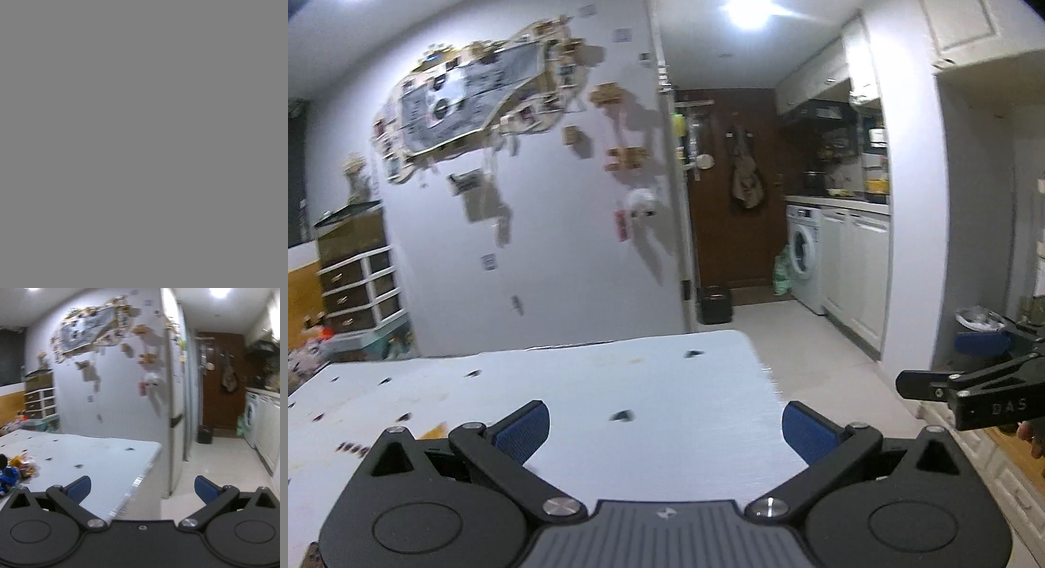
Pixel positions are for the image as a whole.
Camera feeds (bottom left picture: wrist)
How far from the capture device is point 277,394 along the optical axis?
117.3 centimetres

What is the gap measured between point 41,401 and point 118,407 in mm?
794

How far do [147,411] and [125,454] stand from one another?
678 millimetres

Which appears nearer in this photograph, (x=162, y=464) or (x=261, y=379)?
(x=162, y=464)

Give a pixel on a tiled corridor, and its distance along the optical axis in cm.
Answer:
[222,460], 186.3 cm

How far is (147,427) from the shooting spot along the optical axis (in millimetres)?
1211

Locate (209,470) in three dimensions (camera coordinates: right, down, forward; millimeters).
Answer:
(808, 483, 1685)

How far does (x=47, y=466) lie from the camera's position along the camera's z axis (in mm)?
473

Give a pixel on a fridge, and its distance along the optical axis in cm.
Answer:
[174,400], 114.5 cm

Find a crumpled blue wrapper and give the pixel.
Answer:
[3, 479]

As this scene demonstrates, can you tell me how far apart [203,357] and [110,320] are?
2041 millimetres

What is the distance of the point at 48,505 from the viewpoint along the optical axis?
0.075m

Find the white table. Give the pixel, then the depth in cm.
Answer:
(101, 457), 52.4 cm

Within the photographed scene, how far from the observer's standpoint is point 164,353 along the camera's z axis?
3.302 feet

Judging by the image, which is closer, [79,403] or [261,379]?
[79,403]

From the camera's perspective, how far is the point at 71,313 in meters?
1.156

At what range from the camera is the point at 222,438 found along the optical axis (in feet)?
8.438

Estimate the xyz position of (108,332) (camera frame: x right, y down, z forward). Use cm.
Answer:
(-25.8, -76.5, 109.7)

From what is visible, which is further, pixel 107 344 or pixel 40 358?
pixel 40 358

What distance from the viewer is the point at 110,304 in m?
1.006

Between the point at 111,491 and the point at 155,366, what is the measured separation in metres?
0.927
